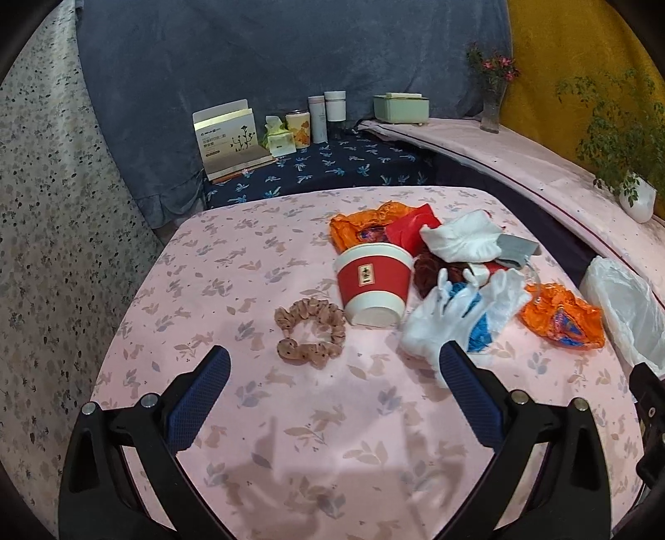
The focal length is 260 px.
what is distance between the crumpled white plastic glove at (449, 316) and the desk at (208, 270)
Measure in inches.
Best guess: 12.7 inches.
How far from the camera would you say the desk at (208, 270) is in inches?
Close to 13.7 inches.
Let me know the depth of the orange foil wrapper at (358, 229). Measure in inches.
Looks like 14.1 inches.
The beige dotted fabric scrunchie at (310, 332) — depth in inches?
The beige dotted fabric scrunchie at (310, 332) sits about 10.0 inches away.
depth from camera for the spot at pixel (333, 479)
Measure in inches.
It's 5.8 inches away.
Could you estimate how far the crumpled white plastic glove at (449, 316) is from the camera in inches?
8.3 inches.
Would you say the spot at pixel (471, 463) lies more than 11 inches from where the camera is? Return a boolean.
False
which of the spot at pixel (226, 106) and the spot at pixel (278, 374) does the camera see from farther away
The spot at pixel (226, 106) is more distant.
